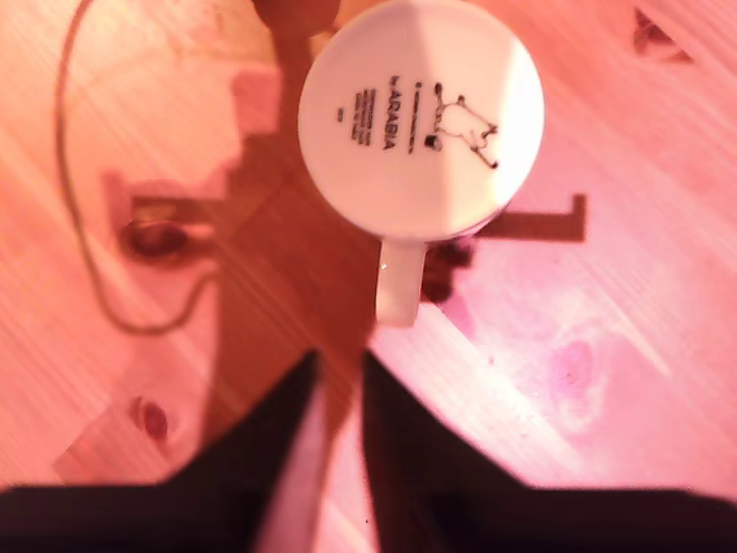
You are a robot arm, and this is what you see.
Prompt: What's the actual width across the coffee cup, in cm? Leave out the unit.
Response: 6.9

Prompt: What depth does the camera see the coffee cup at, in cm? Leave out the unit.
Response: 17.0

